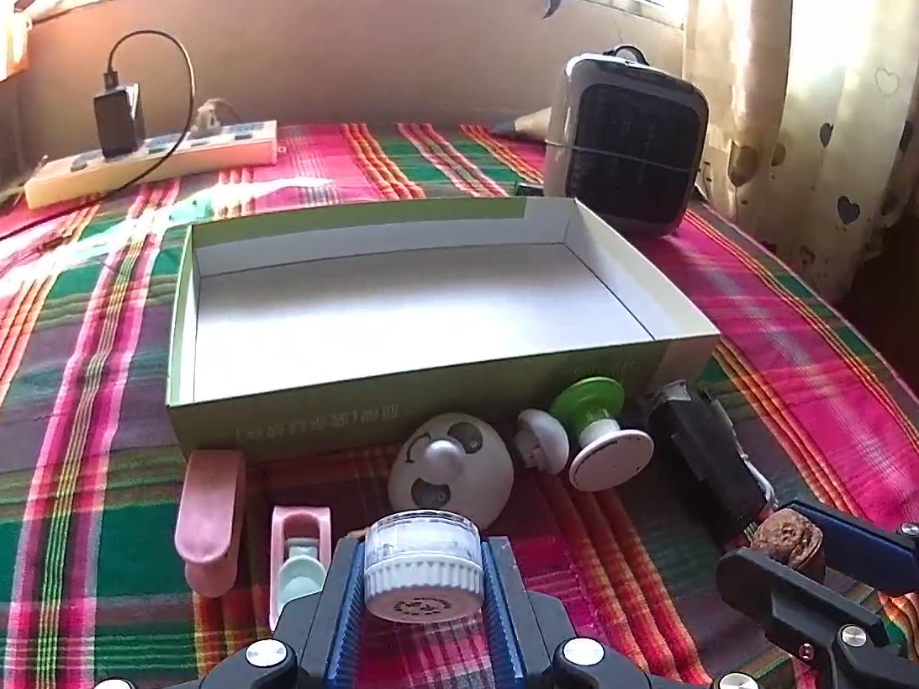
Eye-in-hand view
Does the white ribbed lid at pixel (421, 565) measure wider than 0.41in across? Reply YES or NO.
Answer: YES.
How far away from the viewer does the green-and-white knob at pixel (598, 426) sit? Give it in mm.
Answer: 183mm.
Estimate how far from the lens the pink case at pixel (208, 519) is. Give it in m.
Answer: 0.145m.
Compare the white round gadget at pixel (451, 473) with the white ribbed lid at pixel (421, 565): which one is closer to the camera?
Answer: The white ribbed lid.
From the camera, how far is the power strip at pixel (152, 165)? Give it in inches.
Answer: 14.9in.
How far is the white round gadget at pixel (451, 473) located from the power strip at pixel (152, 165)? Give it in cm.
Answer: 40.9cm.
